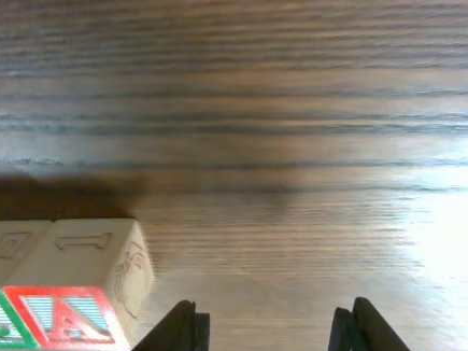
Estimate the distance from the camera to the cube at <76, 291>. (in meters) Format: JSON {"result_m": 0.097}
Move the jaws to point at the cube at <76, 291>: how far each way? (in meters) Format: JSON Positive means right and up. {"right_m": -0.048, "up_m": 0.006}
